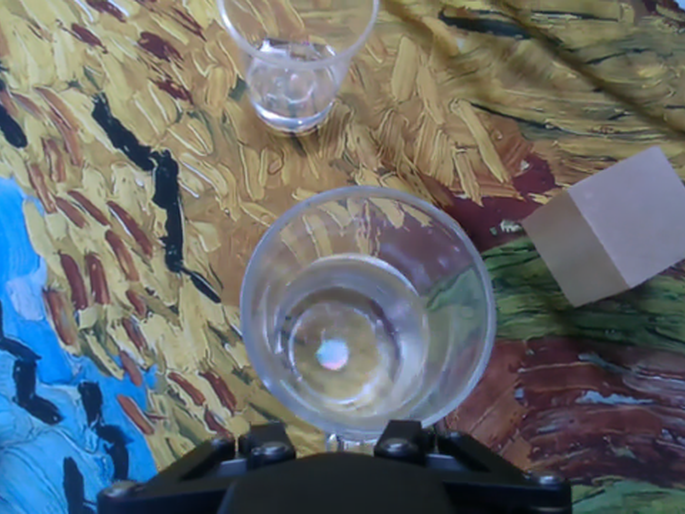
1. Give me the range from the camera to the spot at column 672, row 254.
The spot at column 672, row 254 sits about 32.2 centimeters away.
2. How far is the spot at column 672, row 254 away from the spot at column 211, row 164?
The distance is about 24.8 centimeters.
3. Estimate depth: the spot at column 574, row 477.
34.8 centimeters.
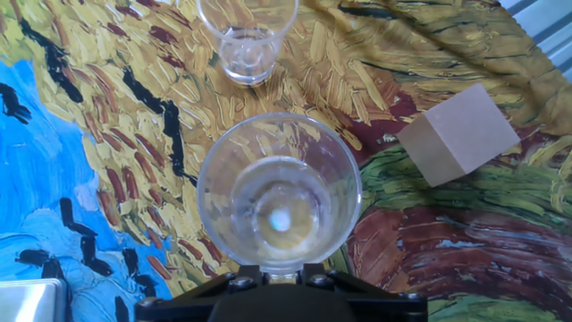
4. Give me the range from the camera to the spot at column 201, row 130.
The spot at column 201, row 130 sits about 35.8 centimeters away.
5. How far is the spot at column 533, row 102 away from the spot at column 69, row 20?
The distance is about 44.9 centimeters.
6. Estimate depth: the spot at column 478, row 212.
36.7 centimeters.
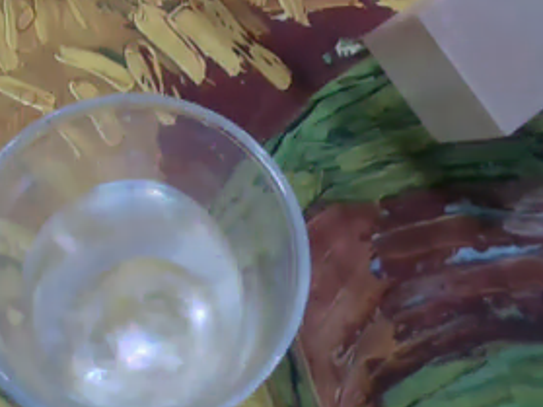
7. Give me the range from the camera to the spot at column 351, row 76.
The spot at column 351, row 76 sits about 39.7 centimeters away.
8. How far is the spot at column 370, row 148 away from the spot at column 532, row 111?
The distance is about 7.1 centimeters.
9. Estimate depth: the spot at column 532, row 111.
35.2 centimeters.
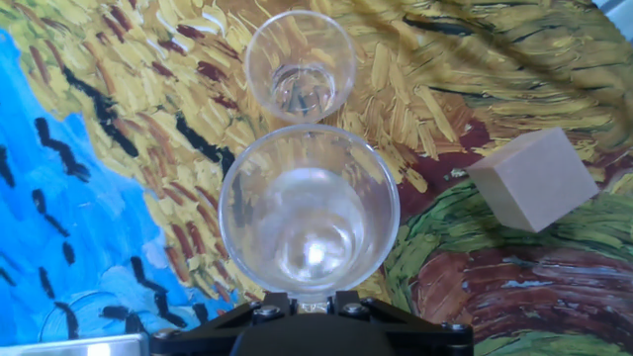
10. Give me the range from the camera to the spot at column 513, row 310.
The spot at column 513, row 310 sits about 39.2 centimeters away.
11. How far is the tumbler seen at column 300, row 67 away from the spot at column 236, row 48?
The distance is about 5.8 centimeters.
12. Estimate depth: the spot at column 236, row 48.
39.1 centimeters.
